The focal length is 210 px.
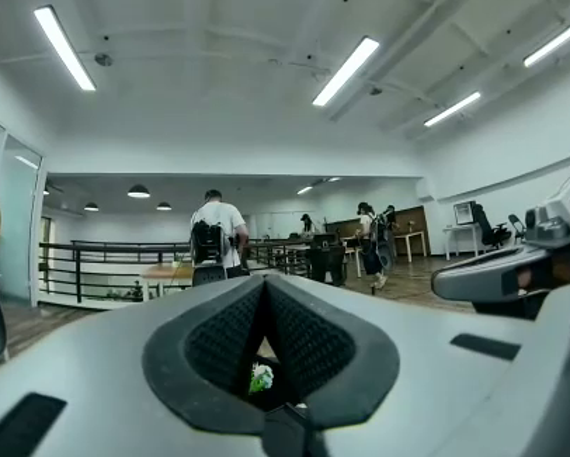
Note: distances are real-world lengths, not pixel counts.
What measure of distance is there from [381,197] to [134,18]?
6.715 m

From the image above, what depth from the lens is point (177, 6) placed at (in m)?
1.382

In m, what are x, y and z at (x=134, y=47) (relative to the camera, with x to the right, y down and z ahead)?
(-2.075, -2.396, 1.756)

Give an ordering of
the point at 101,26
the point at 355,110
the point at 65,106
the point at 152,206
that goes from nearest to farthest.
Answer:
the point at 101,26, the point at 65,106, the point at 355,110, the point at 152,206

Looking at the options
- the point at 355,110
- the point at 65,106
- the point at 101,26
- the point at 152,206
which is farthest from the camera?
the point at 152,206

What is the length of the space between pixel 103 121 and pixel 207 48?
2.157 metres

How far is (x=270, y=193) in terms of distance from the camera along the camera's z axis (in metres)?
5.361

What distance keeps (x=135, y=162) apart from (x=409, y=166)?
5.909 m

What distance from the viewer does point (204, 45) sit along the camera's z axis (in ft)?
6.640

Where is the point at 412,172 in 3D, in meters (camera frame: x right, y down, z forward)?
(3.229, -1.262, 4.871)

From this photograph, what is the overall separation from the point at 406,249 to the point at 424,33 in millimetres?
5392

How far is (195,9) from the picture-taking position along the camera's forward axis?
4.792ft

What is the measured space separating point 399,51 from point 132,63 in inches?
160.06

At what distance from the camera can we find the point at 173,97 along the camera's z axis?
287.1cm

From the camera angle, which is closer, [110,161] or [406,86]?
[110,161]

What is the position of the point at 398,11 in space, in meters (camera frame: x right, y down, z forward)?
(1.627, -2.663, 1.705)

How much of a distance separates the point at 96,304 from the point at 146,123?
3.049 m

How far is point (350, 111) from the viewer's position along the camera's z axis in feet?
12.978

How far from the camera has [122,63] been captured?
1.952 meters

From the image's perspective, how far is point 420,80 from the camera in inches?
116.99

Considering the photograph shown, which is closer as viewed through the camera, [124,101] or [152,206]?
[124,101]

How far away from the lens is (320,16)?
181.5 cm

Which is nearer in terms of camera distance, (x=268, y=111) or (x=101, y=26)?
(x=101, y=26)
